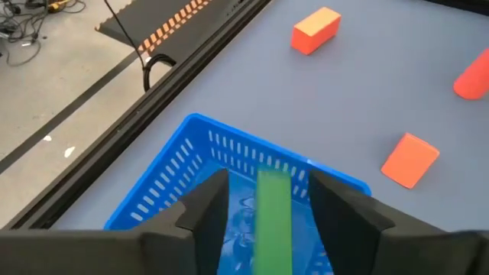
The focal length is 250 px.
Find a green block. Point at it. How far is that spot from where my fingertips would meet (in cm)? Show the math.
Where the fingertips would meet: pixel (269, 183), depth ≈ 11.0 cm
Green block: pixel (273, 218), depth ≈ 18.7 cm
Ahead = object depth - fingertip depth = 18.7 - 11.0 = 7.7 cm
Right of the fingertips ≈ 1.0 cm
Down from the fingertips ≈ 4.0 cm
Distance = √(ahead² + right² + down²) = √(7.7² + 1.0² + 4.0²) = 8.7 cm
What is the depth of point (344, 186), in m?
0.086
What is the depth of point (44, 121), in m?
1.418
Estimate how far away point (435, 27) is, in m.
0.337
